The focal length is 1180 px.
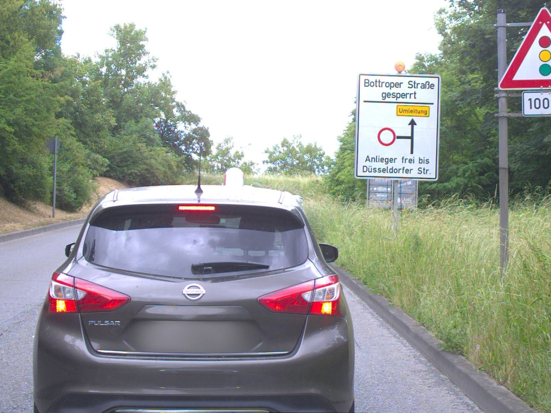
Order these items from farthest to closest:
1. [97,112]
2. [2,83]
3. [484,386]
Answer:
1. [97,112]
2. [2,83]
3. [484,386]

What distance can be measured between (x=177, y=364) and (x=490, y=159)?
2827cm

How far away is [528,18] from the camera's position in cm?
3416

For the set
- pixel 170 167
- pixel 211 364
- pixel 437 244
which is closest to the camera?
pixel 211 364

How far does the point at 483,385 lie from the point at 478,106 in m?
26.4

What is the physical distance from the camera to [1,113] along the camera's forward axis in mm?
33955

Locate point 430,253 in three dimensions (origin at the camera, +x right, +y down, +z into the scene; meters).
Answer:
(2.02, 0.60, 15.30)

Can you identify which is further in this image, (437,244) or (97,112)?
(97,112)

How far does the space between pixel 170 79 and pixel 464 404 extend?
7088cm

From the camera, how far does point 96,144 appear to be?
61.1 meters

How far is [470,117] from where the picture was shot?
34367mm

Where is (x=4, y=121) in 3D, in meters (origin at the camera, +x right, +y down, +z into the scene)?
(-7.74, -2.41, 33.62)

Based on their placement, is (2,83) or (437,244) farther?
(2,83)

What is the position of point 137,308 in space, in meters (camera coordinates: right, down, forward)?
(-0.71, 0.52, 6.03)

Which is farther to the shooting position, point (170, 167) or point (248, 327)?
point (170, 167)

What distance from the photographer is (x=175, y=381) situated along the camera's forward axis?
234 inches

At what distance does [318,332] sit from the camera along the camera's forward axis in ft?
19.9

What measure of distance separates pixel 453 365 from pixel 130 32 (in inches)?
2785

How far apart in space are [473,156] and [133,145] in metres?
39.0

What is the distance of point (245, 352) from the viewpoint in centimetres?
598

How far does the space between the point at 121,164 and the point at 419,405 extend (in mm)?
63632

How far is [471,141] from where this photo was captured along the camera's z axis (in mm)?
36155

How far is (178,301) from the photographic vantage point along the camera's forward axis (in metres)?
6.05
